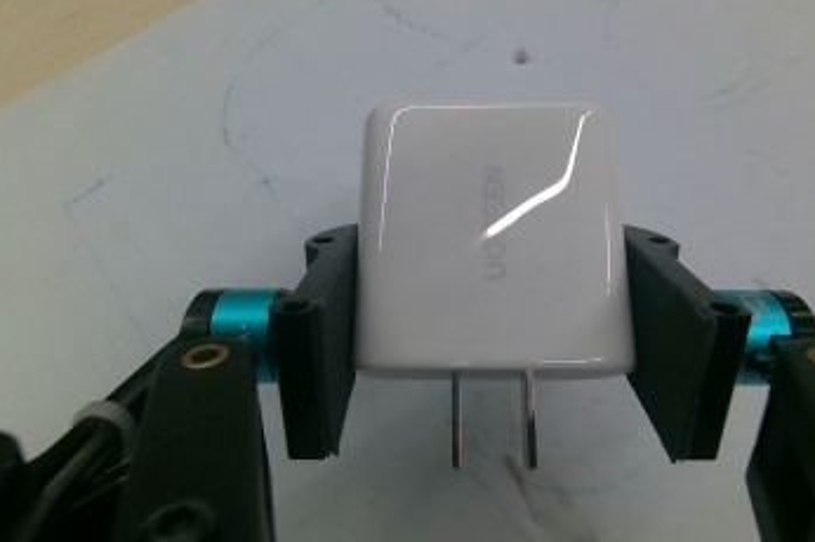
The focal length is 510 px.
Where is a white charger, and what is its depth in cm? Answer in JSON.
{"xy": [493, 267], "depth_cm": 9.3}
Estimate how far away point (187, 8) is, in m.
0.189
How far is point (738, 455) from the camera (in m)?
0.136
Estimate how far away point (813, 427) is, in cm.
6.0
